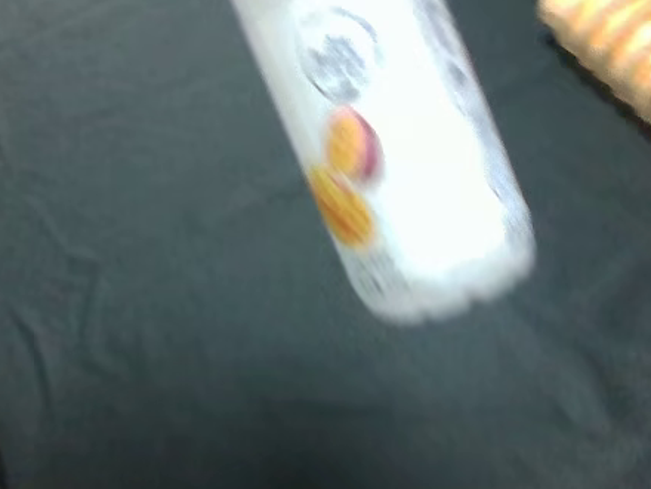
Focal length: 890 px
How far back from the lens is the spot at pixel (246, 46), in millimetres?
538 millimetres.

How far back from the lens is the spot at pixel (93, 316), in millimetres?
435 millimetres.

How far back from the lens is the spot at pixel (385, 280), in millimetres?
216 millimetres.

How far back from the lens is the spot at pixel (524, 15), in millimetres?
516 millimetres.

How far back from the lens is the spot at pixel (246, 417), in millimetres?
399 millimetres.

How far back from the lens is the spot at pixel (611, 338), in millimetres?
406 millimetres.

